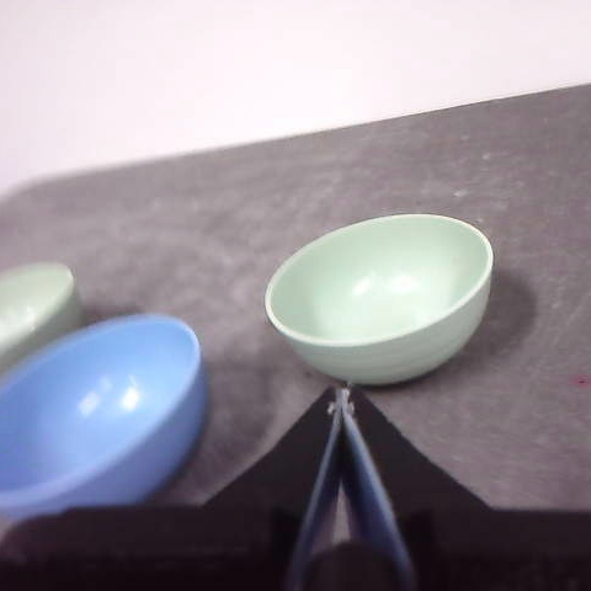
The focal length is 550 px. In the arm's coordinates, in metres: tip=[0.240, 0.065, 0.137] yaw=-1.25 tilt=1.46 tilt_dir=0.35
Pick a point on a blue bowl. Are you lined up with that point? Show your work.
Blue bowl: pixel (92, 421)
Spot straight below the gripper: below the picture
Gap right in the picture: about -0.193 m
Gap up in the picture: about 0.173 m
Picture right, in the arm's axes = (cos(yaw), sin(yaw)) = (cos(-1.25), sin(-1.25)) = (0.315, -0.949)
Picture up, in the arm's axes = (-sin(yaw), cos(yaw)) = (0.949, 0.315)
Move = gap right * picture right + gap up * picture up = -0.193 * (0.315, -0.949) + 0.173 * (0.949, 0.315) = (0.103, 0.238) m
Target = tip + move = (0.240, 0.065) + (0.103, 0.238) = (0.343, 0.303) m
Distance to move = sqrt(0.103^2 + 0.238^2) = 0.259 m
Lined up (within 0.02 m)? 0.259 >= 0.02, so no
